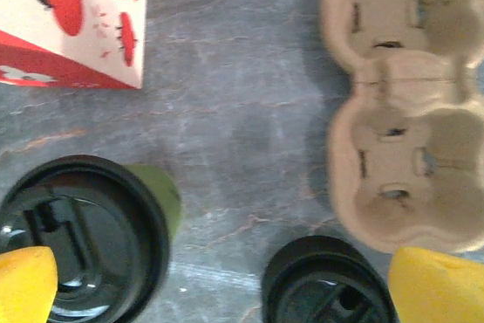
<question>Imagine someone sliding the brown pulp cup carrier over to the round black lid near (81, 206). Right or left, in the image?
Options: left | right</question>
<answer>left</answer>
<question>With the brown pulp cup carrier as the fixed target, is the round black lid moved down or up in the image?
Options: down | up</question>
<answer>up</answer>
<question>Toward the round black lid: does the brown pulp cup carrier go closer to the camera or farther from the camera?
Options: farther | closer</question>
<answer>closer</answer>
